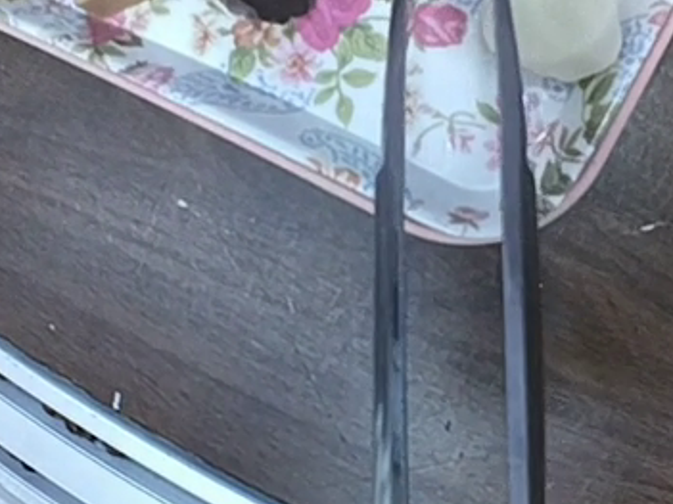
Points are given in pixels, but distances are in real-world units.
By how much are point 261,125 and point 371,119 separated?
0.087 ft

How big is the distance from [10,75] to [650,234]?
7.88 inches

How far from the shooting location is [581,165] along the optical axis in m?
0.13

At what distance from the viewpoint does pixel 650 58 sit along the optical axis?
12.7 cm

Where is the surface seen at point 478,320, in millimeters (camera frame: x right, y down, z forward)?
(36, 18, 163)

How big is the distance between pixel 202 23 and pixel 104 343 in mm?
101

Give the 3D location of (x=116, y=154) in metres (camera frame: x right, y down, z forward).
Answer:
(-0.066, -0.030, 0.187)

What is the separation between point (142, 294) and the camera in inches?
7.50

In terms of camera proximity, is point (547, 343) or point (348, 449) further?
point (348, 449)

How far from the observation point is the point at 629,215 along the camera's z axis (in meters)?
0.15

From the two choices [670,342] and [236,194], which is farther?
[236,194]

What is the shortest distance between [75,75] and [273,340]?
0.335 feet

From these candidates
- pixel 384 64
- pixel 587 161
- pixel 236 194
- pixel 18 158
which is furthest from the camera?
pixel 18 158

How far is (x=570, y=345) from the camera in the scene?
157 millimetres

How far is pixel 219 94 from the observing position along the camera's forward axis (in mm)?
159

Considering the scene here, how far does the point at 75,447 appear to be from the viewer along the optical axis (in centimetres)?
20.8

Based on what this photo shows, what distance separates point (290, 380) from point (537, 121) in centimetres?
9.6

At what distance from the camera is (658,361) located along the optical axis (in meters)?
0.15

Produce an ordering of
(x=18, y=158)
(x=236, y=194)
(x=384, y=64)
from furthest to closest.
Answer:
(x=18, y=158), (x=236, y=194), (x=384, y=64)

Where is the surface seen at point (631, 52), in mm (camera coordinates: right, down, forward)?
(62, -45, 126)

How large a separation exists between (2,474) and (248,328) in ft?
0.42

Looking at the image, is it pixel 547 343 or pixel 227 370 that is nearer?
pixel 547 343

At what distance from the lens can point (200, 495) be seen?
196 mm
